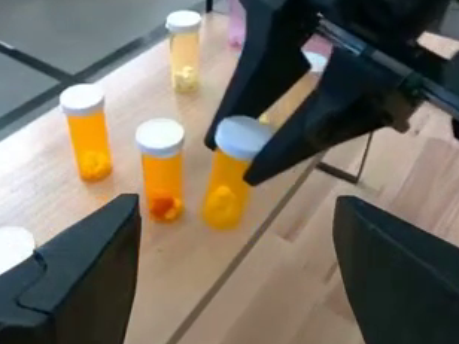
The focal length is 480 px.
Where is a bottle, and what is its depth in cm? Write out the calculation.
Location: (82, 99)
Opposite edges: (80, 85), (91, 180)
Apparent size = sqrt((91 - 80)**2 + (180 - 85)**2) = 96 px
Physical size ~ 6.2 cm
Depth = focal length * physical size / apparent size = 480 * 6.2 / 96 = 31.0 cm
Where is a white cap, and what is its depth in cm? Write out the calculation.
Location: (161, 133)
Opposite edges: (136, 137), (184, 137)
Apparent size = 184 - 136 = 48 px
Physical size ~ 2.6 cm
Depth = focal length * physical size / apparent size = 480 * 2.6 / 48 = 26.0 cm
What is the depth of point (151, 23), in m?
2.60
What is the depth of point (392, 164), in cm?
53.7
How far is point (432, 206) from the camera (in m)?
0.49
